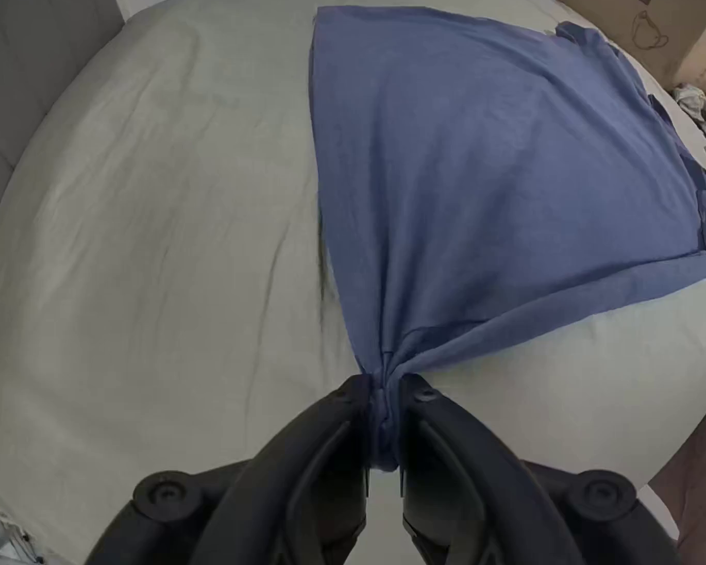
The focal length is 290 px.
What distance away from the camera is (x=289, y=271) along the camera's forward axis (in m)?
0.173

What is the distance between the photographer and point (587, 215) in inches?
7.95

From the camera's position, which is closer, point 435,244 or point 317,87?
point 435,244

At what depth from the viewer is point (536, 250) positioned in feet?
0.617

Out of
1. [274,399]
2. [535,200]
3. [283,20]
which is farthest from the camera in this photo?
[283,20]

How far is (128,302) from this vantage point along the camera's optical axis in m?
0.168

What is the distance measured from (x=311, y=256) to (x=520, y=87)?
0.965 feet

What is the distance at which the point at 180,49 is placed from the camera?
0.944 ft

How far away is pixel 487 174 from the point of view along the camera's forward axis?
20.0 centimetres

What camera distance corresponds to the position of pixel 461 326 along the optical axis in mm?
166

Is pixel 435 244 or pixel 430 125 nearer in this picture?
pixel 435 244

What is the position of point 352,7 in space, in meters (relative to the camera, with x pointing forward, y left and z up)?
(0.298, 0.014, 0.395)

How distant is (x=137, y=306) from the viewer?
166mm

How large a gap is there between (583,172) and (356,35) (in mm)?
297

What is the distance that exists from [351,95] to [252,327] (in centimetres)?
20.5

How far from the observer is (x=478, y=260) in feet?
0.598

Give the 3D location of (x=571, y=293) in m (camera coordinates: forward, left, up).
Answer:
(0.176, -0.160, -0.011)

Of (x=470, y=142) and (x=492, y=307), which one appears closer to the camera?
(x=492, y=307)

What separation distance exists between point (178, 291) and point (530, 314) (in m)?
0.229

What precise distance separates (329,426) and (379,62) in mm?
309

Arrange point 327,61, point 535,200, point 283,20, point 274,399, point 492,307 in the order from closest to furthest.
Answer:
point 274,399, point 492,307, point 535,200, point 327,61, point 283,20

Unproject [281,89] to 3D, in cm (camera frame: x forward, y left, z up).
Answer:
(23.1, 7.2, 17.8)

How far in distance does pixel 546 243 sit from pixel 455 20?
360 millimetres
